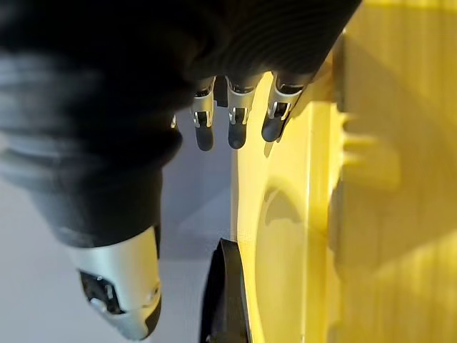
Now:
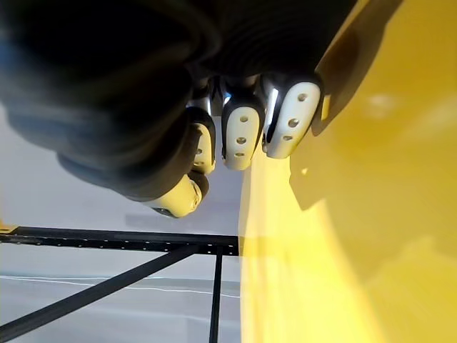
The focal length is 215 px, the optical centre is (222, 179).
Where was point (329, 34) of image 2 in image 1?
on the gripper
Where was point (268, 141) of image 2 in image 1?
on the gripper
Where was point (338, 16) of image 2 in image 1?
on the gripper
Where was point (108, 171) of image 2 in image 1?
on the gripper
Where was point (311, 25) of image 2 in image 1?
on the gripper
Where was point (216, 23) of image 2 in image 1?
on the gripper
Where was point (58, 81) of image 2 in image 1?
on the gripper
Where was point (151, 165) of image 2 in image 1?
on the gripper
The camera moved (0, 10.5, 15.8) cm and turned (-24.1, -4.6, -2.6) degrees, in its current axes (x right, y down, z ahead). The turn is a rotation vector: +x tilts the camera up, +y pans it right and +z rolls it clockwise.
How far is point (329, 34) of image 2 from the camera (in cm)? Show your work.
Match in image 1: it moves with the camera, so can't triangulate
Depth ~ 6.1 cm
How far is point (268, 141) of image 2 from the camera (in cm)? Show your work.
Match in image 1: it moves with the camera, so can't triangulate
Depth ~ 11.1 cm
